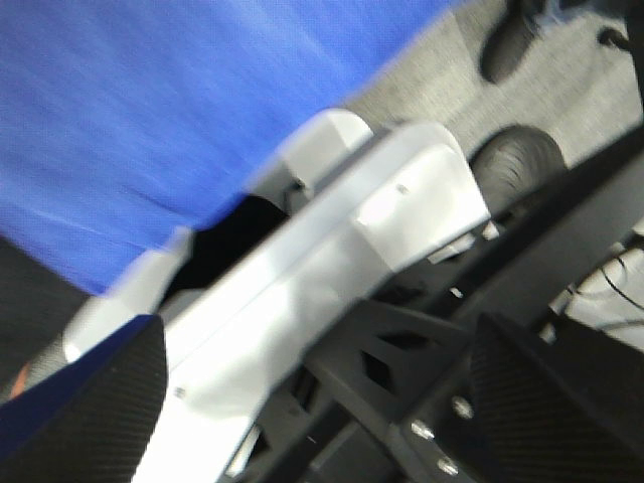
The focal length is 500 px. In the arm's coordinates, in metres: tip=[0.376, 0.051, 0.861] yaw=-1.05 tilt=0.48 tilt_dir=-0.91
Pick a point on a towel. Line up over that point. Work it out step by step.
Towel: pixel (152, 121)
Going straight down, the gripper lands at: (190, 216)
Error right in the picture ≈ -0.014 m
Error up in the picture ≈ 0.042 m
Picture right, in the arm's axes = (cos(yaw), sin(yaw)) = (cos(-1.05), sin(-1.05)) = (0.498, -0.867)
Picture up, in the arm's axes = (-sin(yaw), cos(yaw)) = (0.867, 0.498)
Move = error right * picture right + error up * picture up = -0.014 * (0.498, -0.867) + 0.042 * (0.867, 0.498) = (0.029, 0.033) m
Target = tip + move = (0.376, 0.051) + (0.029, 0.033) = (0.405, 0.084) m
Length of the move = sqrt(0.029^2 + 0.033^2) = 0.044 m
Lined up already (within 0.02 m)? 0.044 >= 0.02, so no
